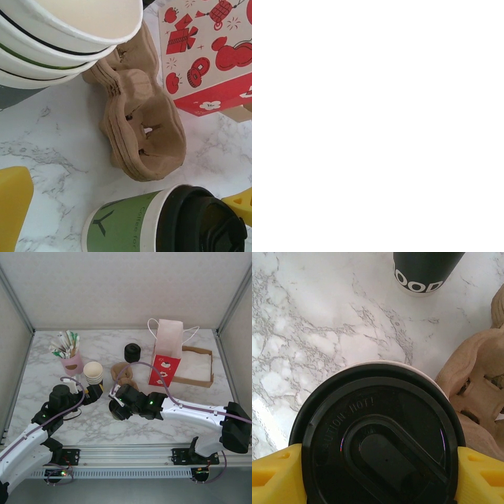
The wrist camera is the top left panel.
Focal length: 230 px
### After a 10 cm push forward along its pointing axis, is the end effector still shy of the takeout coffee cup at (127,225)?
no

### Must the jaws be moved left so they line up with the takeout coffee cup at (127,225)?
yes

